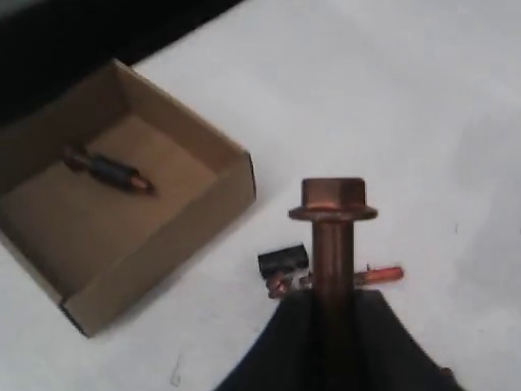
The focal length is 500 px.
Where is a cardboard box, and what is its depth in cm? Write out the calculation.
Pixel: (239, 184)
Opposite edges: (18, 260), (192, 111)
Size in pixels = √((192 - 18)² + (260 - 111)²) = 229 px
True size ≈ 13.1 cm
Depth = focal length · true size / size in pixels = 500 · 13.1 / 229 = 28.6 cm
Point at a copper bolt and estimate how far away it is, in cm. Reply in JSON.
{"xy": [332, 233], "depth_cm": 10.7}
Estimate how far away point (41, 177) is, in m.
0.351
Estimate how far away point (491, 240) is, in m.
0.331
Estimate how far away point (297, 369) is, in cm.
8.2
